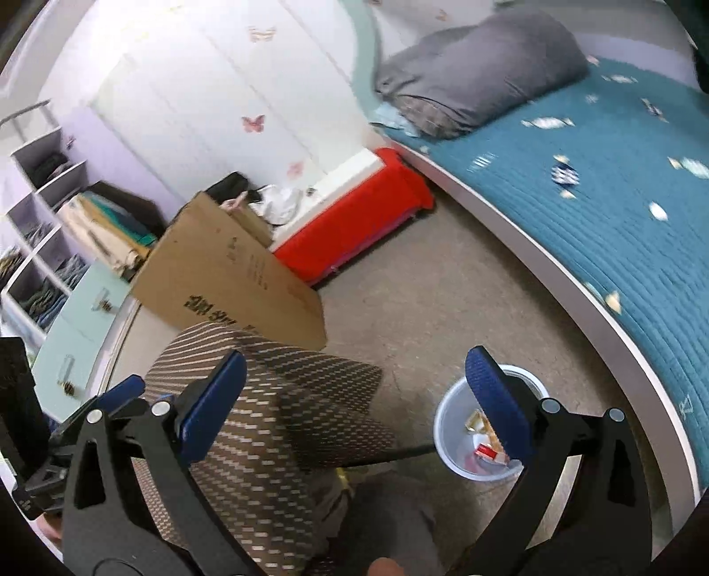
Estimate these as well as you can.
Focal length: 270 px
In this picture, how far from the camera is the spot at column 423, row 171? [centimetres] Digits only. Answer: 109.6
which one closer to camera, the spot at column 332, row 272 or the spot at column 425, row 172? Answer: spot at column 425, row 172
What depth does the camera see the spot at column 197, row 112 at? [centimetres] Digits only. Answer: 109.7
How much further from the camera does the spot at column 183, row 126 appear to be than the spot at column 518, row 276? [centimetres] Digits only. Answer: 25.0
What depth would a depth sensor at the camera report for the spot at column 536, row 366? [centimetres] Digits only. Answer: 64.9
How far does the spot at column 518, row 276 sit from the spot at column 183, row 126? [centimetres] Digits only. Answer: 175.6
